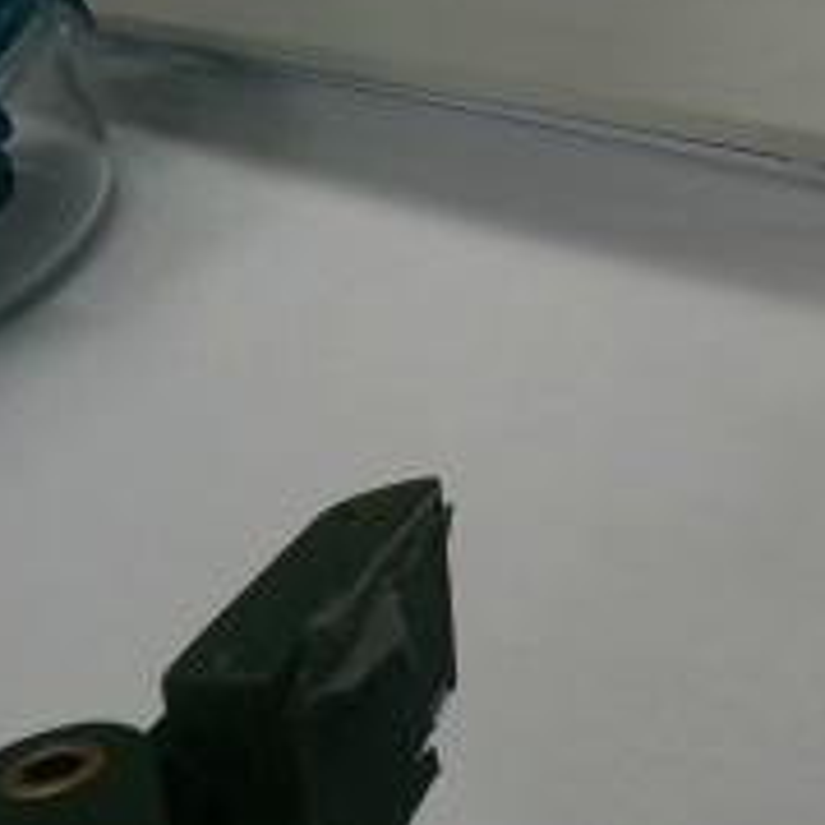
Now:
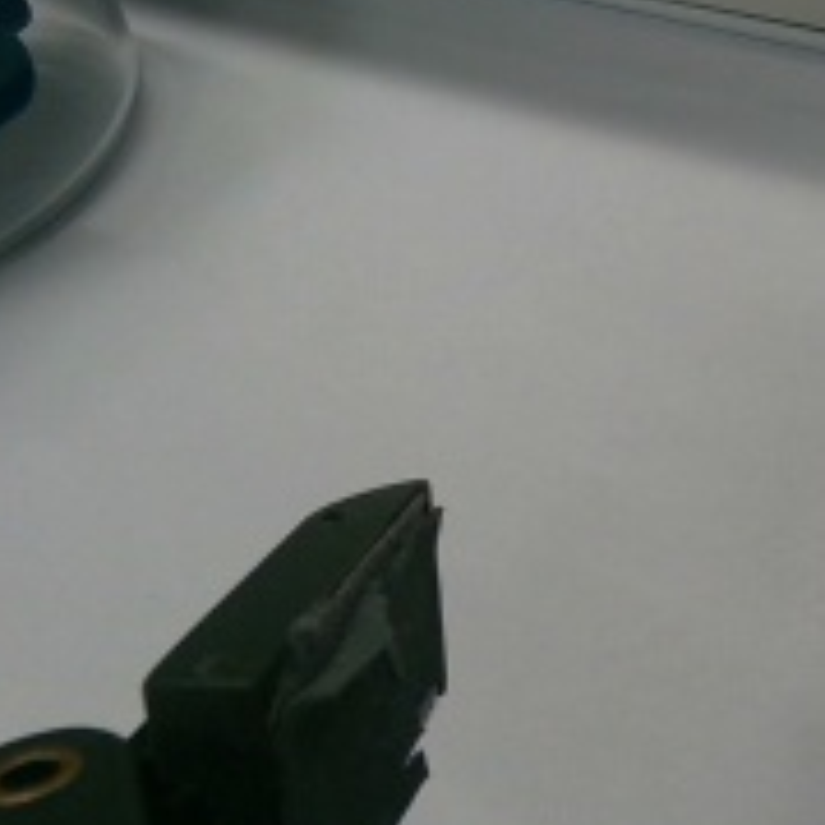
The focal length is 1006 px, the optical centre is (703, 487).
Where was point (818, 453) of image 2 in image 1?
[776, 544]
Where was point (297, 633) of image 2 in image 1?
on the gripper
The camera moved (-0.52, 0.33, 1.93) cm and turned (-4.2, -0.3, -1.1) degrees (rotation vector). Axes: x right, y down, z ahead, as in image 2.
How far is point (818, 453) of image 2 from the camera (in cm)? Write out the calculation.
Same point in image 1: (776, 544)
Lens distortion: small
With the camera's turn undone = (776, 544) rotated by (4.2, 0.3, 1.1) degrees = (781, 472)
Disparity in x = 781 - 818 = -37 px
Pixels from centre = 781 - 703 = 78 px
Depth = (focal length * move right - pixels from centre * move ahead) / disparity = (1006 * (-0.52) - 78 * 1.93) / (-37) = (-523.12 - 150.54) / (-37) = -673.66 / (-37) = 18.2 cm
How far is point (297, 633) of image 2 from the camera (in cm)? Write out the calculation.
Same point in image 1: it moves with the camera, so can't triangulate
Depth by eye ~ 7.0 cm
